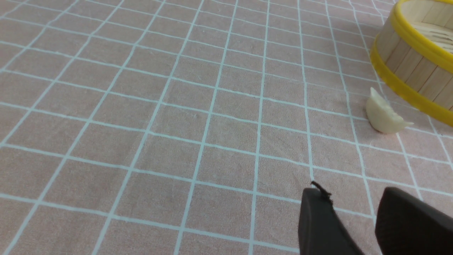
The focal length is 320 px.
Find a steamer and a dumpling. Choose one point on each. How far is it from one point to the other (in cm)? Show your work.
Steamer: at (414, 71), depth ≈ 35.9 cm
Dumpling: at (384, 114), depth ≈ 32.7 cm
Difference across the image ≈ 7.0 cm
Depth difference = 35.9 - 32.7 = 3.2 cm
Distance = √(difference across the image² + depth difference²) = √(7.0² + 3.2²) = 7.7 cm
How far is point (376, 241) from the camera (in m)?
0.11
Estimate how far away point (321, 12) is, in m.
0.53
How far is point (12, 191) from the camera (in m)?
0.21
